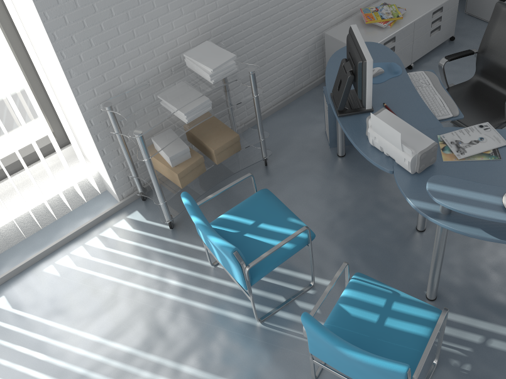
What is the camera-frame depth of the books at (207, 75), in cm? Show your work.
Edges: (187, 66), (237, 67)
True size parallel to the image plane: about 30.9 cm
Apparent size = sqrt((237 - 187)^2 + (67 - 66)^2) = 50 px
Focal length: about 560 px
Distance = focal length * true size / apparent size = 560 * 30.9 / 50 = 346.1 cm
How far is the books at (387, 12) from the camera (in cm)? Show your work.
Edges: (365, 20), (406, 10)
True size parallel to the image plane: about 34.2 cm
Apparent size = sqrt((406 - 365)^2 + (20 - 10)^2) = 42 px
Distance = focal length * true size / apparent size = 560 * 34.2 / 42 = 456.0 cm
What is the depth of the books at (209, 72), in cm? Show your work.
Edges: (186, 65), (236, 67)
True size parallel to the image plane: about 31.0 cm
Apparent size = sqrt((236 - 186)^2 + (67 - 65)^2) = 50 px
Distance = focal length * true size / apparent size = 560 * 31.0 / 50 = 347.2 cm
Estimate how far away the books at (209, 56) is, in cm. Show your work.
Edges: (183, 53), (235, 55)
True size parallel to the image plane: about 31.5 cm
Apparent size = sqrt((235 - 183)^2 + (55 - 53)^2) = 52 px
Distance = focal length * true size / apparent size = 560 * 31.5 / 52 = 339.2 cm
